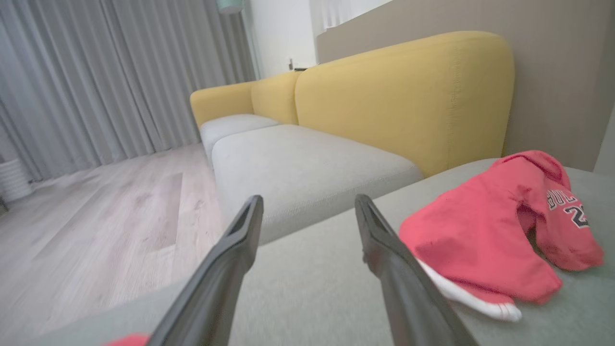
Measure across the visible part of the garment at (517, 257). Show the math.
Actual size ≈ 16.2 cm
Opposite edges: (467, 181), (546, 301)
Size in the image = √((546 − 467)² + (301 − 181)²) = 144 px
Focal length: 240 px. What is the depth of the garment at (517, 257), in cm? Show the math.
Depth = focal length × actual size ÷ size in the image = 240 × 16.2 ÷ 144 = 27.0 cm
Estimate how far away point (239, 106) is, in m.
2.508
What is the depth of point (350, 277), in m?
0.276
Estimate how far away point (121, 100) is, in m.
2.697
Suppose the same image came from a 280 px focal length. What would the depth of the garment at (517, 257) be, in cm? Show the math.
Depth = focal length × actual size ÷ size in the image = 280 × 16.2 ÷ 144 = 31.5 cm
